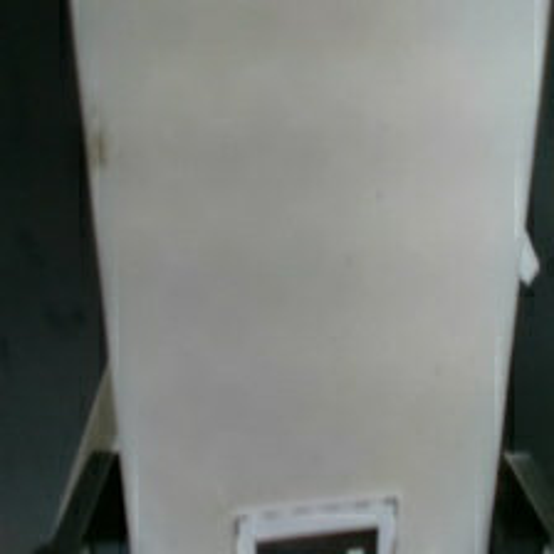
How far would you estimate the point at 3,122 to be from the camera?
185mm

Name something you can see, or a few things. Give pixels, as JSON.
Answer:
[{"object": "tag", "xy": [315, 525]}]

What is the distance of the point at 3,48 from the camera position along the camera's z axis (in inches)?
7.07
